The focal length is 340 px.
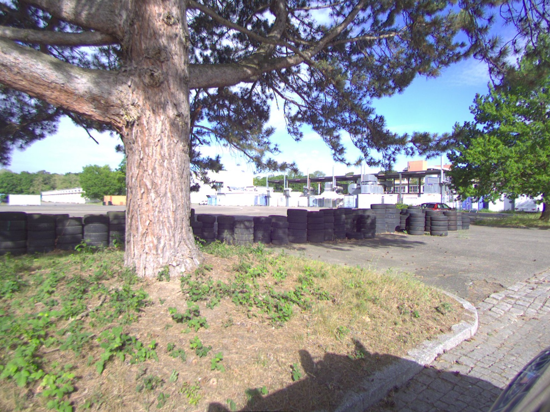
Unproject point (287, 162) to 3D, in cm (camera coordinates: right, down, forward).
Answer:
(31, -108, 882)

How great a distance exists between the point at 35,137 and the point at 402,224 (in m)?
15.4

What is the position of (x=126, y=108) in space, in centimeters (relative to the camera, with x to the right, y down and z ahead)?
(-192, -122, 430)

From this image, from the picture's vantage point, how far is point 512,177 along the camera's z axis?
2171 cm

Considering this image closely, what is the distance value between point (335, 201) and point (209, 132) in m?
71.7

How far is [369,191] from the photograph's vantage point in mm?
68061

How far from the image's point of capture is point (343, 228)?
13.4m

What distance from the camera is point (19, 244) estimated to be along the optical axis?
26.8 feet

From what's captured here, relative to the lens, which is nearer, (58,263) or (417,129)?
(58,263)

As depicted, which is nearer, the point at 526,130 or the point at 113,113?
the point at 113,113

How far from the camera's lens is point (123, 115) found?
14.2 ft

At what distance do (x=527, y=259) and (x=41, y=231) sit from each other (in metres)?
12.4

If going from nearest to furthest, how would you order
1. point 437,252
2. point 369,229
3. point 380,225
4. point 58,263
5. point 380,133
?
point 58,263, point 380,133, point 437,252, point 369,229, point 380,225

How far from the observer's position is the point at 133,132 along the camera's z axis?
4339mm

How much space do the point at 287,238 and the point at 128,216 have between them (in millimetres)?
8238

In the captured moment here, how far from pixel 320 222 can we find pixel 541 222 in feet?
57.5

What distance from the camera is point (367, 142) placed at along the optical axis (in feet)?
27.8

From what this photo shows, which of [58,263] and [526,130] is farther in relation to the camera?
[526,130]

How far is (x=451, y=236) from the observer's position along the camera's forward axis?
13.9 metres

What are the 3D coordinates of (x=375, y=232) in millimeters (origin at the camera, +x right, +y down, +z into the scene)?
(3941, 995, 13652)

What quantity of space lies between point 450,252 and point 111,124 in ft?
30.6

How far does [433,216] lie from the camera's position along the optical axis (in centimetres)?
1481

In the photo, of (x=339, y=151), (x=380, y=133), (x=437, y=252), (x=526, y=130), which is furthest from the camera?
(x=526, y=130)
